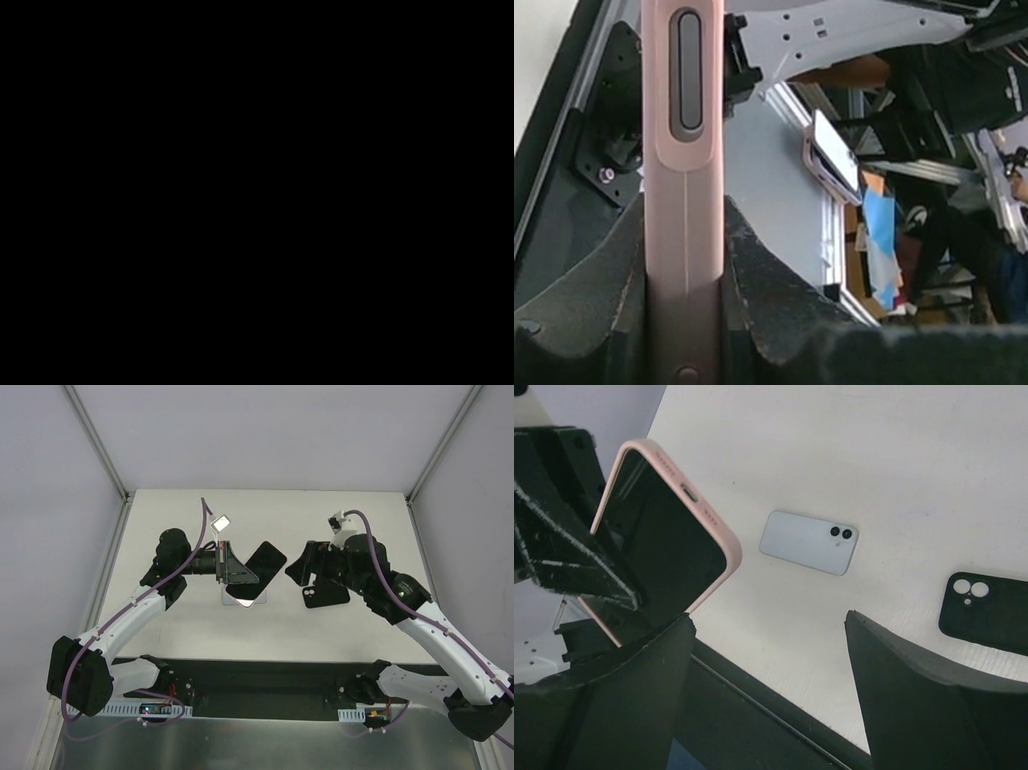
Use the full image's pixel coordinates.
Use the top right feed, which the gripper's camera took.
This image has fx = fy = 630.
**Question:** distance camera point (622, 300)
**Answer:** 8.5 cm

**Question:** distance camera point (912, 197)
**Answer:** 382.7 cm

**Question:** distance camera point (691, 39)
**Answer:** 8.8 cm

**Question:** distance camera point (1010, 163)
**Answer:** 362.6 cm

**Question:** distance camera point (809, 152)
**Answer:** 100.3 cm

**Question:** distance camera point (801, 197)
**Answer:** 96.4 cm

